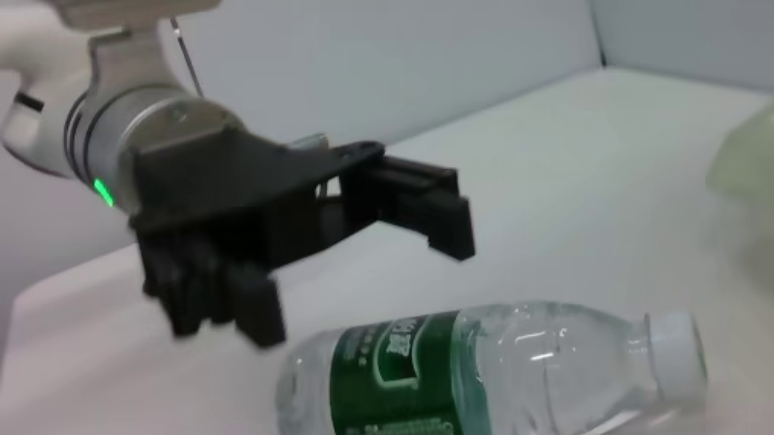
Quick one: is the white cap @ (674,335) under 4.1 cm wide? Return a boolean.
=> true
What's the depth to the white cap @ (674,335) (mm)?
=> 366 mm
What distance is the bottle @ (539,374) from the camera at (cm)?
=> 36.4 cm
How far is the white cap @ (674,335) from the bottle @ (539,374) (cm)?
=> 5.6 cm
